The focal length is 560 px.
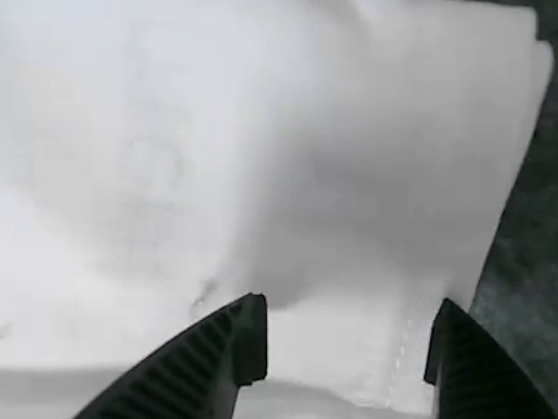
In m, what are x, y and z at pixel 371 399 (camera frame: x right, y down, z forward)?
(0.025, 0.050, 0.148)

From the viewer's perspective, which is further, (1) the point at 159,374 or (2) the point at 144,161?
(2) the point at 144,161

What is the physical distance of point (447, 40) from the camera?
0.381 ft

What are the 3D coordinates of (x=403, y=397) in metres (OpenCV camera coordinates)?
(0.033, 0.049, 0.147)

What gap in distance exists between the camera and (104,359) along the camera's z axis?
0.15 metres

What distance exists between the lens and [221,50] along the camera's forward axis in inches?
4.71

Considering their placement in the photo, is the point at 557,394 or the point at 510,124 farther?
the point at 557,394

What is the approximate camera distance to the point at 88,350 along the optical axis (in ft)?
0.49

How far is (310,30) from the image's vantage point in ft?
0.38

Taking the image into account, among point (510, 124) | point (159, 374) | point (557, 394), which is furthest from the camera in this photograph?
point (557, 394)

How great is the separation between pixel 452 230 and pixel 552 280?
28 mm

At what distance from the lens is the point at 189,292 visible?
141 mm

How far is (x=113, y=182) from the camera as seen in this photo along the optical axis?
0.13m

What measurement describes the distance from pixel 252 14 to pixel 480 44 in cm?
4.7

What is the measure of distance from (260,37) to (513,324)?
9.2 cm

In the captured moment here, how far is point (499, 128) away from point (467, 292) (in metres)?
0.04

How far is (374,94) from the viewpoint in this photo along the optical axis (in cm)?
12.0

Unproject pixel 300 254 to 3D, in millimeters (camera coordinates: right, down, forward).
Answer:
(5, 11, 135)

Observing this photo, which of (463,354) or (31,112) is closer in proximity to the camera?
(463,354)

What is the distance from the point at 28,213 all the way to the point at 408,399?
106 millimetres

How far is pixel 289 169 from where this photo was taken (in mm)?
127

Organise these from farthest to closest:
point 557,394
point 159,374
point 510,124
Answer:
point 557,394 > point 510,124 > point 159,374

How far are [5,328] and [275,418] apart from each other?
2.91 inches
